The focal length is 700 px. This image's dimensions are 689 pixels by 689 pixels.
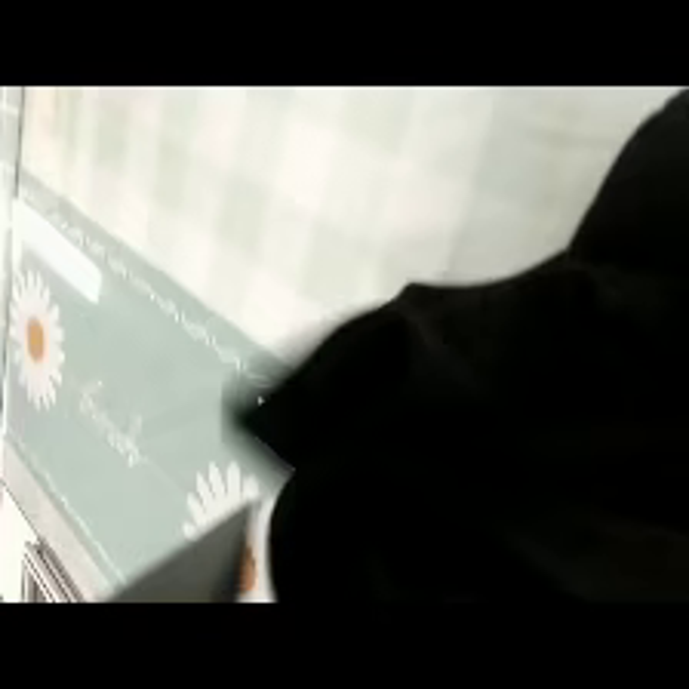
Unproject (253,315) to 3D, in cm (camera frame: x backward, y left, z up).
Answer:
(-40.5, 2.6, 3.9)

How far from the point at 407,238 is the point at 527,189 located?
0.200 ft

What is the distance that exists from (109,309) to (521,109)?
14.45 inches

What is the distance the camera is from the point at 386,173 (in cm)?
31.9

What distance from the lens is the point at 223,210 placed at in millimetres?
418

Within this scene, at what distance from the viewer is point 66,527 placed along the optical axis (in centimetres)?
67.3

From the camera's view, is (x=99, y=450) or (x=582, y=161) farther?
(x=99, y=450)

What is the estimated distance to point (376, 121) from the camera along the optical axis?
0.32 metres

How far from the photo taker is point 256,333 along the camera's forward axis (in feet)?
1.33

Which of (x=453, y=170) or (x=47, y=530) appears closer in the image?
(x=453, y=170)

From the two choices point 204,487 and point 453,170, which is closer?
point 453,170

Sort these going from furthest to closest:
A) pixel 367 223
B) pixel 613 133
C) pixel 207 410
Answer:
pixel 207 410 → pixel 367 223 → pixel 613 133

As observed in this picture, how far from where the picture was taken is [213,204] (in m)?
0.42

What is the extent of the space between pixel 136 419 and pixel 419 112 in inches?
12.81

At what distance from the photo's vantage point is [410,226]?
1.018ft

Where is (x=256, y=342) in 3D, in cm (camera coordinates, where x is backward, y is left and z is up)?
(-40.6, 2.4, 2.3)

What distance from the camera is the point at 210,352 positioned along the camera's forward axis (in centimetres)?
44.6

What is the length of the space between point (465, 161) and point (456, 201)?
0.02m

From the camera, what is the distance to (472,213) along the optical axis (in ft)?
0.93

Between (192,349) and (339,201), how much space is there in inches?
6.43

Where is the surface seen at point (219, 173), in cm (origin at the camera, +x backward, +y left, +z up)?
(-41.5, 4.7, 12.3)

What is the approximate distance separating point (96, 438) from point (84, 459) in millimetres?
38

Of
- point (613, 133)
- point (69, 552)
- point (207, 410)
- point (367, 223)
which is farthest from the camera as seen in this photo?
point (69, 552)
